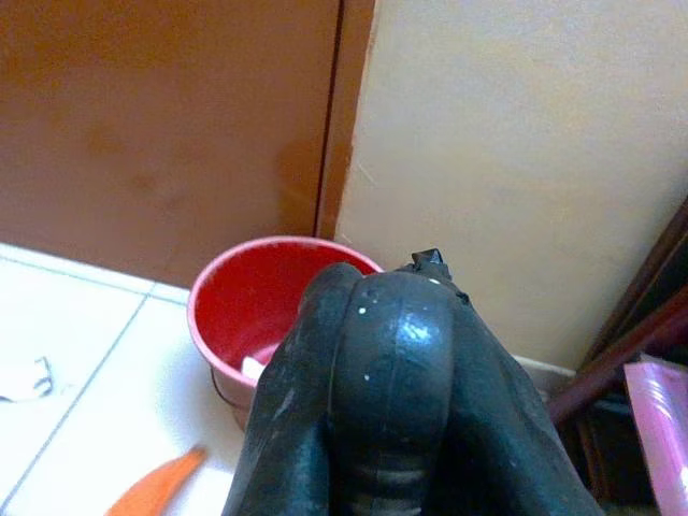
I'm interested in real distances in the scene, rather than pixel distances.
Straight-line distance, point (67, 277) to point (621, 230): 105.3 cm.
Taking depth into account, point (488, 49) and point (117, 382) are 83.6 cm apart.
The direct distance between point (266, 237) and point (221, 468) works out to 39.9 cm.
Relative to the camera, point (266, 237) sits at a depth of 75.1 cm.
